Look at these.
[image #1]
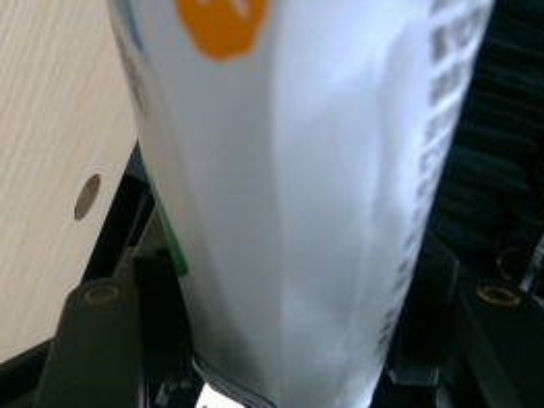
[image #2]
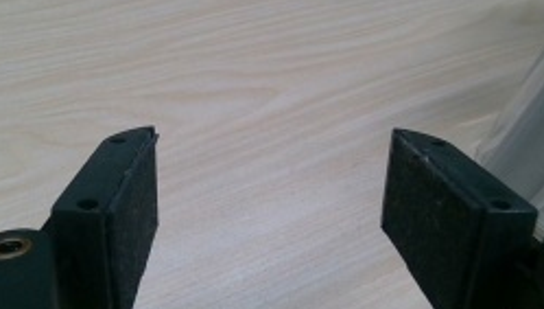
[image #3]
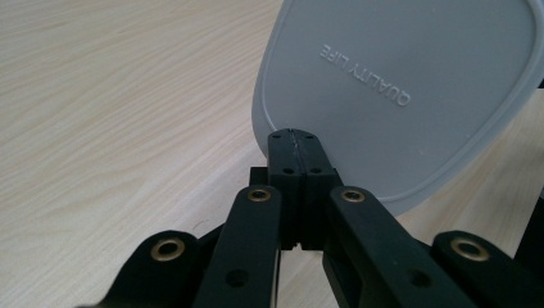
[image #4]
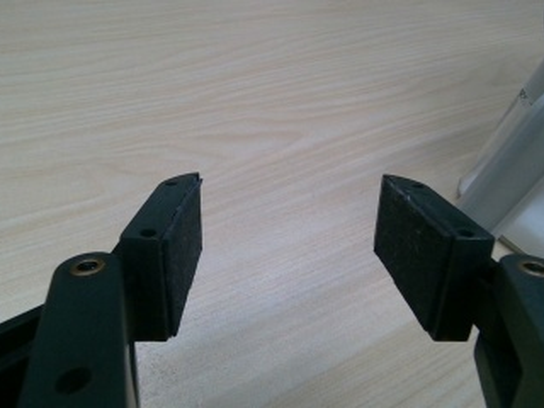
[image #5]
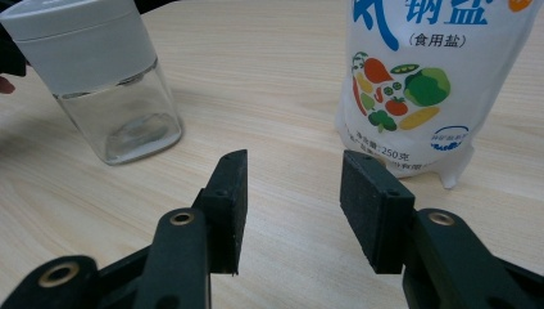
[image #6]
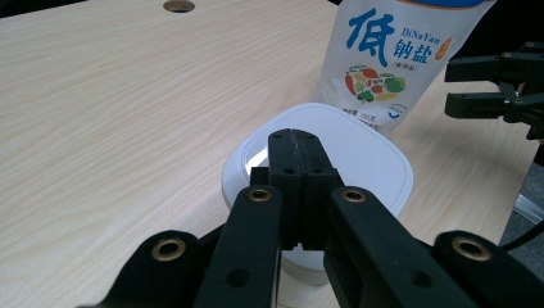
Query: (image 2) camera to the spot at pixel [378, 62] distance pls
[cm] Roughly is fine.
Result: 28 cm.
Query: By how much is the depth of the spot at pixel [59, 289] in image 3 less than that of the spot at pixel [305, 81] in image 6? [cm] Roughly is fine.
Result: 19 cm.
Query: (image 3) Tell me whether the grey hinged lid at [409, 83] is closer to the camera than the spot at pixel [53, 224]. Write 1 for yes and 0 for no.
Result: 1
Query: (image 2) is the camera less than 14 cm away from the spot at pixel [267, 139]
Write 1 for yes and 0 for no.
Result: 0
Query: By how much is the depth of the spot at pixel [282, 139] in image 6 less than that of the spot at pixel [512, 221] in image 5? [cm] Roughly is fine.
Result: 3 cm.
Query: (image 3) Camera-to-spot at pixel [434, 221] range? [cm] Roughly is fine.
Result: 22 cm.
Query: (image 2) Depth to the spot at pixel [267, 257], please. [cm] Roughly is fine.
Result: 18 cm.
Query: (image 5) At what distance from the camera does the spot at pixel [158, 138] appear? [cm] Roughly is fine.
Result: 22 cm.
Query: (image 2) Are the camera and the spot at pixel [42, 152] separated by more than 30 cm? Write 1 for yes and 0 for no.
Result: 0
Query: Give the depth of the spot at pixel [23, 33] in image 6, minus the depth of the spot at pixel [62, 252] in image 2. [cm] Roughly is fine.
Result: 28 cm.
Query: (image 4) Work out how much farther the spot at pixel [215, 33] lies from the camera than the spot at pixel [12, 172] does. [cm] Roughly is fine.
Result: 14 cm.
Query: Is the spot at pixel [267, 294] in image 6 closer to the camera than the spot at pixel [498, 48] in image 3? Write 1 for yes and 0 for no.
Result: 1
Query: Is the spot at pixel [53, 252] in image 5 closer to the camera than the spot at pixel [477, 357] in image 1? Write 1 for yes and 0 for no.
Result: 0
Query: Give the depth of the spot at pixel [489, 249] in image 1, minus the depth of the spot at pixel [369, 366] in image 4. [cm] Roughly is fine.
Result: 174 cm.
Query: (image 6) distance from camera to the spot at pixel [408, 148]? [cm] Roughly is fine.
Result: 31 cm.
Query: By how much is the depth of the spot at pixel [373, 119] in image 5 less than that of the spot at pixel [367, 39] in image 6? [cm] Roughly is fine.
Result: 7 cm.
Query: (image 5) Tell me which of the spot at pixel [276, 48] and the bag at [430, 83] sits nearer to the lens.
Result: The bag at [430, 83].
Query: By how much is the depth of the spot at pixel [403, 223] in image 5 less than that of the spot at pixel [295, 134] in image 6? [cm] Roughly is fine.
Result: 6 cm.
